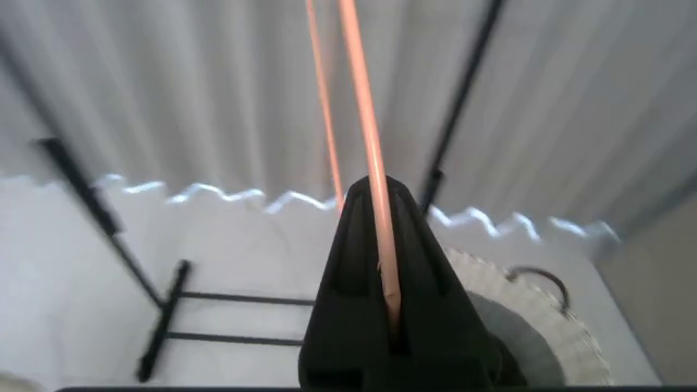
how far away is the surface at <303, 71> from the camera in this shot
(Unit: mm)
It's 1138mm away.
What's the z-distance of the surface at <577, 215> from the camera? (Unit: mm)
Its depth is about 1509mm.
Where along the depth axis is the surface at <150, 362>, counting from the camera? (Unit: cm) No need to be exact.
About 109cm.
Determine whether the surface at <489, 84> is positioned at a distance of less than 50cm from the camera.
Nope
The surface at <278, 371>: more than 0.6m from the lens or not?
Yep
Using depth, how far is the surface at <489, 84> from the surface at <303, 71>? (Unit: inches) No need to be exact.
My estimate is 23in.
